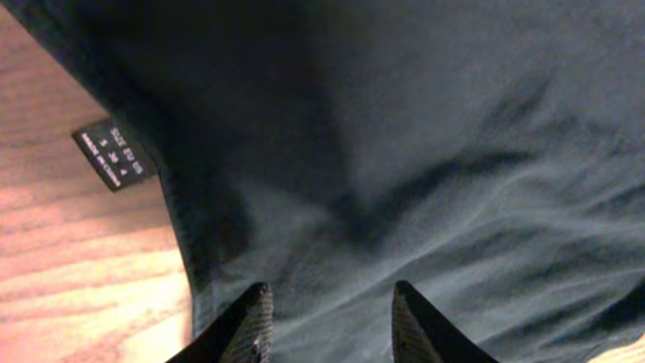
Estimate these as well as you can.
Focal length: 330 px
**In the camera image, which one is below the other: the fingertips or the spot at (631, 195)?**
the fingertips

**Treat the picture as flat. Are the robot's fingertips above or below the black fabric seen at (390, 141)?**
below

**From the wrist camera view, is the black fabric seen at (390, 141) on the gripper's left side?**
no

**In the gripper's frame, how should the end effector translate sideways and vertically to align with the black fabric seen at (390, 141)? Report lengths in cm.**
right: 2.3 cm; up: 3.6 cm

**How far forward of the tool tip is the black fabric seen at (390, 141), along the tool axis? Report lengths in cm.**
3.4 cm

